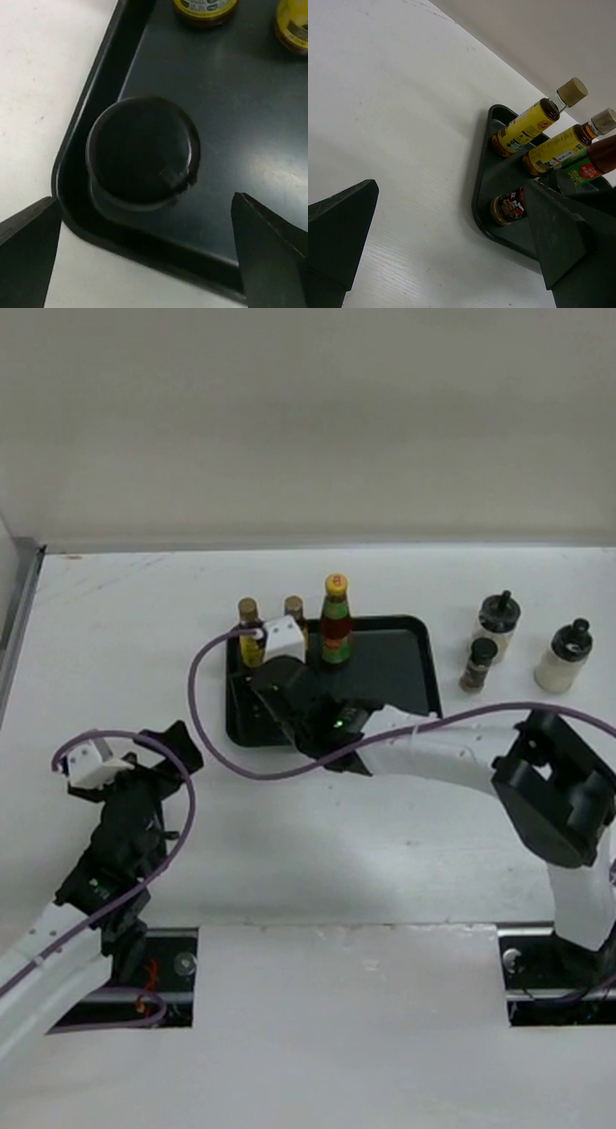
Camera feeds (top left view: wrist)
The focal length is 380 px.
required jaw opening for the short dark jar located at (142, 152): 4.1 centimetres
